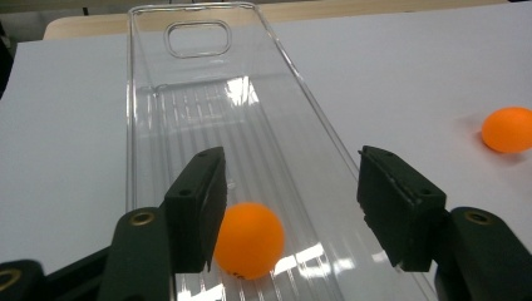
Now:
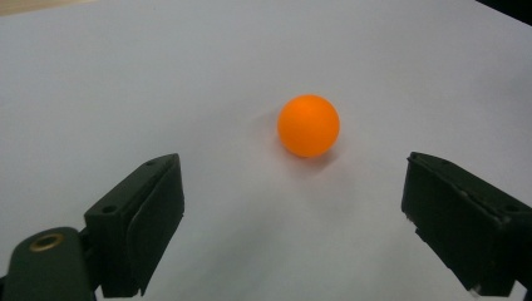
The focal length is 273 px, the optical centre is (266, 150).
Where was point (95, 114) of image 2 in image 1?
[343, 95]
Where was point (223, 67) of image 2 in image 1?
[421, 79]
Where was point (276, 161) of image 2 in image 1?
[476, 150]
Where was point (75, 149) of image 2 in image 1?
[338, 114]
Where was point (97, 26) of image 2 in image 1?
[325, 36]
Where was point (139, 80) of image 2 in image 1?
[364, 78]
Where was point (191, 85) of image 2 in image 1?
[401, 88]
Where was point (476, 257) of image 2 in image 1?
on the gripper
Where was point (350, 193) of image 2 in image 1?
out of view
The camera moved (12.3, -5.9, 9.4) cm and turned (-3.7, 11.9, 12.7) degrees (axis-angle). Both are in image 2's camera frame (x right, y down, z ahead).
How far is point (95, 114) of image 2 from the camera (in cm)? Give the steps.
In image 1: (343, 95)
Lens distortion: small
Corrected for the turn = (343, 95) rotated by (3.7, -11.9, -12.7) degrees = (270, 69)
Disparity in x = 270 - 95 = 175 px
Pixels from centre = 270 - 266 = 4 px
Depth = (focal length * move right - pixels from centre * move ahead) / disparity = (273 * 12.3 - 4 * 9.4) / 175 = (3357.9 - 37.6) / 175 = 3320.3 / 175 = 19.0 cm
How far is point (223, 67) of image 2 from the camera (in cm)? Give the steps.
In image 1: (421, 79)
Lens distortion: small
Corrected for the turn = (421, 79) rotated by (3.7, -11.9, -12.7) degrees = (337, 42)
Disparity in x = 337 - 223 = 114 px
Pixels from centre = 337 - 266 = 71 px
Depth = (focal length * move right - pixels from centre * move ahead) / disparity = (273 * 12.3 - 71 * 9.4) / 114 = (3357.9 - 667.4) / 114 = 2690.5 / 114 = 23.6 cm
